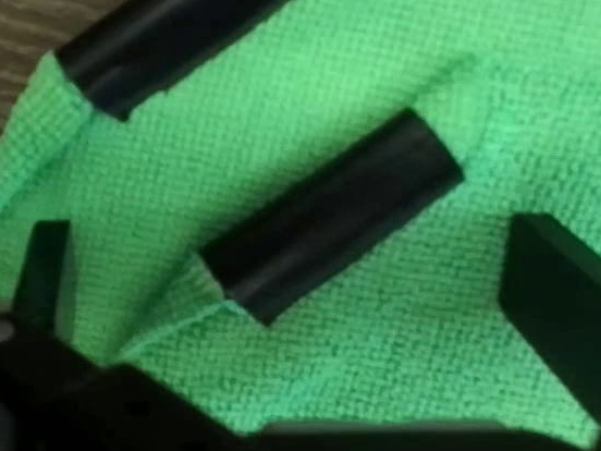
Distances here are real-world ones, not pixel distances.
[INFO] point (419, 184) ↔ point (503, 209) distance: 0.8 inches
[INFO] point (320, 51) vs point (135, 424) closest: Point (135, 424)
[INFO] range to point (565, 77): 6.0 inches
